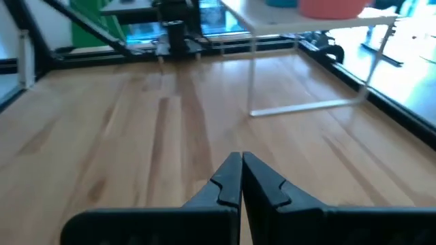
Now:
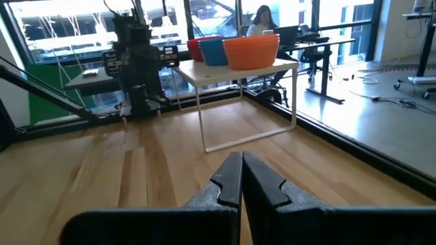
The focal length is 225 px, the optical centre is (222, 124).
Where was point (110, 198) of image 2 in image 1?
[142, 155]
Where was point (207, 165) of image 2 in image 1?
[251, 133]
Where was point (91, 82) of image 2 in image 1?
[128, 8]
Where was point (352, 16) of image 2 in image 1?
out of view
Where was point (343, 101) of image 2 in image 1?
[402, 63]
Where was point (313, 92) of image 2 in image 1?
[368, 49]
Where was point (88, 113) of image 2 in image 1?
[122, 48]
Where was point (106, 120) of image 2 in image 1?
[141, 57]
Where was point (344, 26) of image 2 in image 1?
out of view
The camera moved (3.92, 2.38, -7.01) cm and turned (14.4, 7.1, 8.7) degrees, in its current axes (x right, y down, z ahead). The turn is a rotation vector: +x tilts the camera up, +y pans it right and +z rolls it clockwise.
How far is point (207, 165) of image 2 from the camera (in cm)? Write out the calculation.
Match in image 1: (251, 133)
Lens distortion: small
Corrected for the turn = (251, 133) rotated by (-14.4, -7.1, -8.7) degrees = (229, 188)
Parallax in y = 188 − 165 = 23 px
Pixels from centre = 188 − 124 = 64 px
Depth = (focal length × move down − pixels from centre × move ahead) / parallax = (225 × 2.38 − 64 × (-7.01)) / 23 = (535.5 − (-448.64)) / 23 = 984.14 / 23 = 42.8 cm
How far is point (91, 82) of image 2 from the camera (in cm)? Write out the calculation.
Match in image 1: (128, 8)
Lens distortion: small
Corrected for the turn = (128, 8) rotated by (-14.4, -7.1, -8.7) degrees = (91, 84)
Parallax in y = 84 − 82 = 2 px, too small to triangulate
Depth by eye ≈ 102.7 cm
